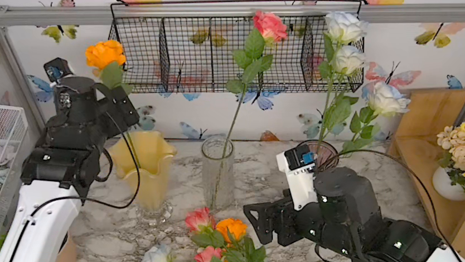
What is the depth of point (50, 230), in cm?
48.6
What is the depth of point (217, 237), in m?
0.977
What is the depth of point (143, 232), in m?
1.037
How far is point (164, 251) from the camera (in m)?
0.909
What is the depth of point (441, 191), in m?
0.989
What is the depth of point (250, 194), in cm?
111.4
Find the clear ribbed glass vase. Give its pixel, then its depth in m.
(217, 153), 0.982 m
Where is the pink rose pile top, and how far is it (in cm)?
(198, 217), 98.3 cm
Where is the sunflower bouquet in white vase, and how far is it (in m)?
(459, 148), 0.885 m
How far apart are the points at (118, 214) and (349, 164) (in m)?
0.642
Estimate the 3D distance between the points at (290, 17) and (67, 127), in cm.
59.9
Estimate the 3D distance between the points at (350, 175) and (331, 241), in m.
0.100
